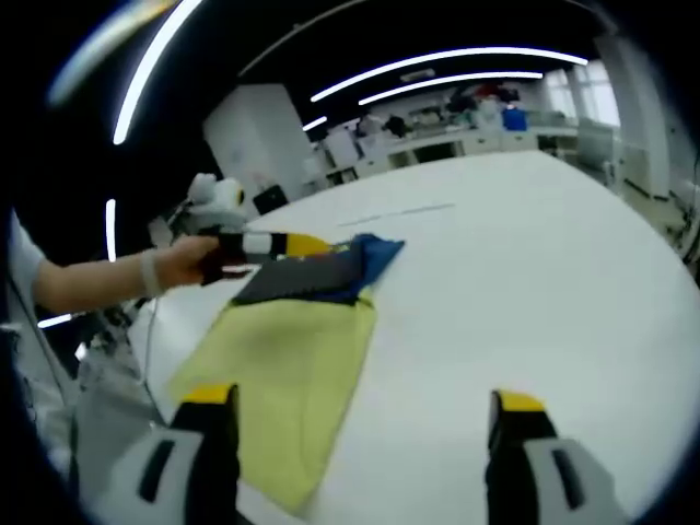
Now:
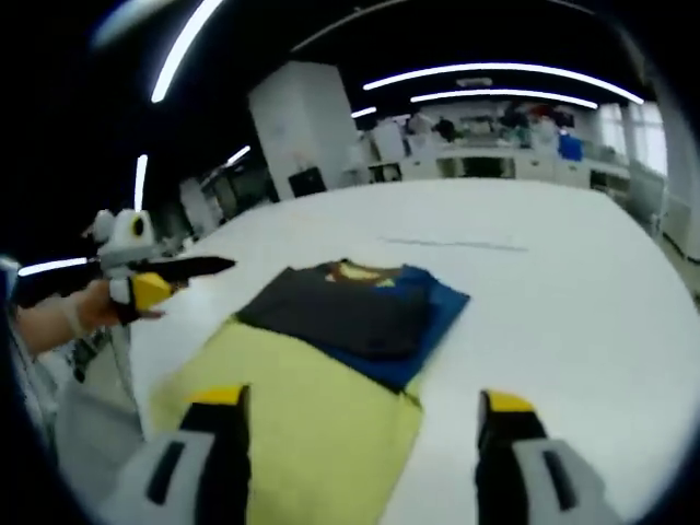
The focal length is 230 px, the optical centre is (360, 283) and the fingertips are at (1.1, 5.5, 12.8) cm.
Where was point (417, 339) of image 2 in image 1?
[364, 271]
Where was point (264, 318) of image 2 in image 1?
[254, 295]
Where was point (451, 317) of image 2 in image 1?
[388, 256]
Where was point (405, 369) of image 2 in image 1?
[357, 288]
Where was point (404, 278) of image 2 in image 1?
[353, 242]
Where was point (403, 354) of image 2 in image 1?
[354, 280]
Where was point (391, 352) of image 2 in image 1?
[346, 282]
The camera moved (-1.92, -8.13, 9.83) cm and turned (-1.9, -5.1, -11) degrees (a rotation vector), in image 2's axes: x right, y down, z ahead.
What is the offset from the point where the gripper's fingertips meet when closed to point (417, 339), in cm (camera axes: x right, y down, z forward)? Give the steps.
Match in image 1: (364, 271)
Lens distortion: small
Corrected for the turn = (364, 271) rotated by (1.9, 5.1, 11) degrees = (387, 266)
Disparity in y = 266 - 339 = -73 px
Pixels from centre = 266 - 283 = -17 px
Depth = (focal length * move down - pixels from centre * move ahead) / disparity = (230 * (-8.13) - (-17) * 9.83) / (-73) = (-1869.9 - (-167.11)) / (-73) = -1702.79 / (-73) = 23.3 cm
Right of the camera ≈ 6.1 cm
Down from the camera ≈ 5.9 cm
Offset = (right, down, depth) - fingertips = (6.1, 5.9, 23.3) - (1.1, 5.5, 12.8) = (5.0, 0.4, 10.5) cm
If I closed now, would that point be between the fingertips? no
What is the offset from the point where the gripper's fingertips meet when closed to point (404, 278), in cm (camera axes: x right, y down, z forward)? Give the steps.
Match in image 1: (353, 242)
Lens distortion: small
Corrected for the turn = (353, 242) rotated by (1.9, 5.1, 11) degrees = (382, 235)
Disparity in y = 235 - 278 = -43 px
Pixels from centre = 235 - 283 = -48 px
Depth = (focal length * move down - pixels from centre * move ahead) / disparity = (230 * (-8.13) - (-48) * 9.83) / (-43) = (-1869.9 - (-471.84)) / (-43) = -1398.06 / (-43) = 32.5 cm
Right of the camera = (x - centre x) * depth / focal length = (404 - 360) * 32.5 / 230 = 6.2 cm
Down from the camera = (y - centre y) * depth / focal length = (278 - 283) * 32.5 / 230 = -0.7 cm
Offset = (right, down, depth) - fingertips = (6.2, -0.7, 32.5) - (1.1, 5.5, 12.8) = (5.1, -6.2, 19.7) cm
If I closed now, would that point be between the fingertips? no
